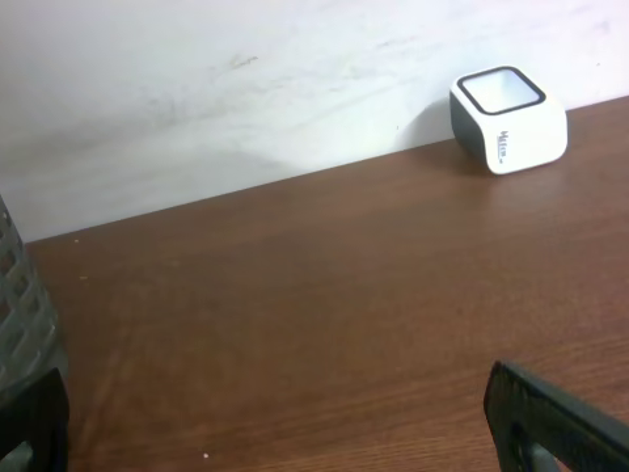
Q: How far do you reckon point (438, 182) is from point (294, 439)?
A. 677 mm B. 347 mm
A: B
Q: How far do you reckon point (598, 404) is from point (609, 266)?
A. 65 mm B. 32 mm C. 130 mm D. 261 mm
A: C
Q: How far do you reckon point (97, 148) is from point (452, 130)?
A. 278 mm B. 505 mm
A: B
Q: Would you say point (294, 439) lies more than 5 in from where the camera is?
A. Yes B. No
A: A
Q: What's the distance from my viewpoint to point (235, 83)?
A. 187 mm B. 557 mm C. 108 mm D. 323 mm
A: B
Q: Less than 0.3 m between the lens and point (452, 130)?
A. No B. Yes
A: A
